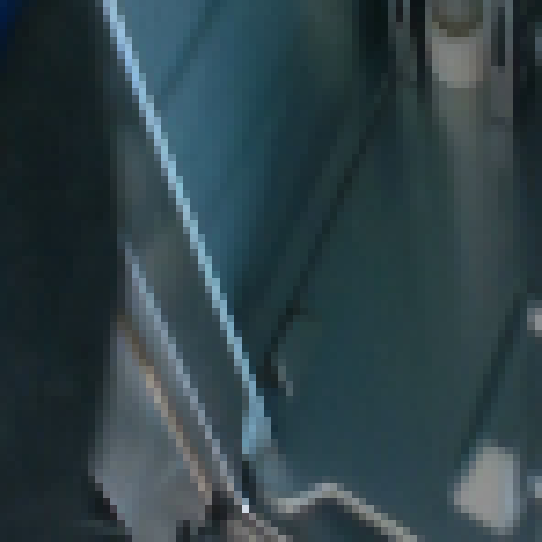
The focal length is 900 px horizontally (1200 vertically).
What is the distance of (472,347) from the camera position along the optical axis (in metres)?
0.184

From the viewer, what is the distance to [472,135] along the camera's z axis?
8.04 inches

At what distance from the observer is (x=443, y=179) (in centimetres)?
20.2

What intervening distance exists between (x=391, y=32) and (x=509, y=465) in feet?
0.268

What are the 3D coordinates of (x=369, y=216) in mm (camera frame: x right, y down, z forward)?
(22, -9, 202)

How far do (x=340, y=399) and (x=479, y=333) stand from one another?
3.1 cm

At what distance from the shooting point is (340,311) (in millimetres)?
194

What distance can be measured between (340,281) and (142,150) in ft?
0.253

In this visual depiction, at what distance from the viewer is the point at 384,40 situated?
8.35 inches

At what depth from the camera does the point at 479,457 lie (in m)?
0.175

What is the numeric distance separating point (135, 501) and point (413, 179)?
0.275 feet

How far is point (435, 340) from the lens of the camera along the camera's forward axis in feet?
0.614

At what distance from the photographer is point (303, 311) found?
0.642ft

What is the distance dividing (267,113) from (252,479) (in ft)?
0.182

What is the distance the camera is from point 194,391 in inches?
6.17

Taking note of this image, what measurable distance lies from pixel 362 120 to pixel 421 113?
0.014 meters

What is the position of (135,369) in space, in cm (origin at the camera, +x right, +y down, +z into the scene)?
(-2.3, 1.2, 15.3)

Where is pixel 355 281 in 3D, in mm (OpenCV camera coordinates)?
(18, 2, 196)
